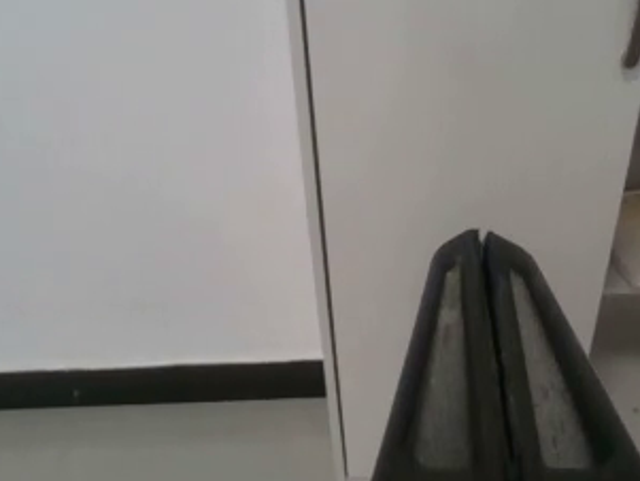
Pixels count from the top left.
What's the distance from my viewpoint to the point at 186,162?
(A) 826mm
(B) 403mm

A

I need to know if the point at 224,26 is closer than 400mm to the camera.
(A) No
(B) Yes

A

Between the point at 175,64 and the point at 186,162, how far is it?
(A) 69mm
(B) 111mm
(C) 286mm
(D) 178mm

B

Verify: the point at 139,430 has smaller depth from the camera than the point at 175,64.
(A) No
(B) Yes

A

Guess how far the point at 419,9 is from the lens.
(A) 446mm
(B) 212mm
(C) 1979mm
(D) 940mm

A

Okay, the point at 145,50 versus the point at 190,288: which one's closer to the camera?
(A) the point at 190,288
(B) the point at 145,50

B

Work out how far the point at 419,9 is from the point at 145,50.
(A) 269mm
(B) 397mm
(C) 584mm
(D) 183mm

B

